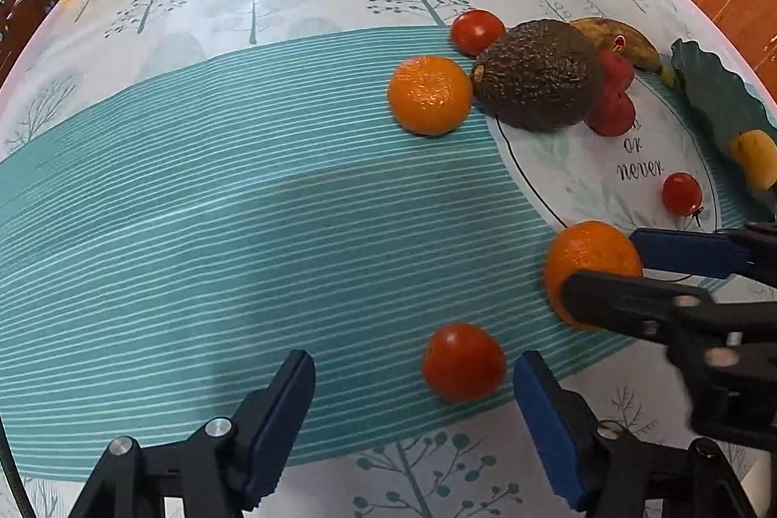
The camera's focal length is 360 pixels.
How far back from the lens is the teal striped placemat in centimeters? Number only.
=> 14.1
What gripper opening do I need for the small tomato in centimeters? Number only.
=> 3.0
